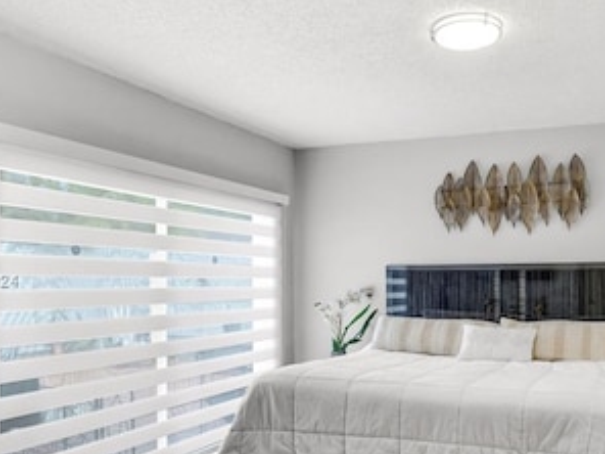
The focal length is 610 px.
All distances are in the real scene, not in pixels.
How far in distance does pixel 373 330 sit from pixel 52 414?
8.24 feet

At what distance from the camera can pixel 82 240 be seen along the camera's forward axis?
3.60 m

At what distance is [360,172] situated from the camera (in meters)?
5.30

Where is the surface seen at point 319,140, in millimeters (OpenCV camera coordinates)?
(180, -706, 5213)

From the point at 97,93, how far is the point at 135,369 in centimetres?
160

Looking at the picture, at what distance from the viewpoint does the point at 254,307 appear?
5.01 metres

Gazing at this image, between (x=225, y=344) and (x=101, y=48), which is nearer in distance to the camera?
(x=101, y=48)

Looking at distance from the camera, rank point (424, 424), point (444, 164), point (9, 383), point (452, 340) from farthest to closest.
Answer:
point (444, 164)
point (452, 340)
point (9, 383)
point (424, 424)

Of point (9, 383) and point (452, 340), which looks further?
point (452, 340)

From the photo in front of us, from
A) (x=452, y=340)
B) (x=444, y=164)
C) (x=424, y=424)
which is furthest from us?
(x=444, y=164)

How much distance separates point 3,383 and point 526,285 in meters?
3.33

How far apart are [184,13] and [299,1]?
537mm

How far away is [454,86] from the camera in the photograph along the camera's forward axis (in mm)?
3714

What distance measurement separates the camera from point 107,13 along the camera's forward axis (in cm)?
299

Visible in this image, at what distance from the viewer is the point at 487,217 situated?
4651 millimetres

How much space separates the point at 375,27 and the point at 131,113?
67.1 inches

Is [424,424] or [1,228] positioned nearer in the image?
[424,424]

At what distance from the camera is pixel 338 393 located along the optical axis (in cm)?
286

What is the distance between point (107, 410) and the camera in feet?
11.9

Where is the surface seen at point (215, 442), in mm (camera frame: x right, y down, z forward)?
(-601, 1566, 4472)

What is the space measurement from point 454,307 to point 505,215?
827 mm

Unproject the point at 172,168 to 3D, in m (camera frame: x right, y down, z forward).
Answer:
(-0.77, -0.35, 4.06)

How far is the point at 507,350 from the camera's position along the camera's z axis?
12.2 ft
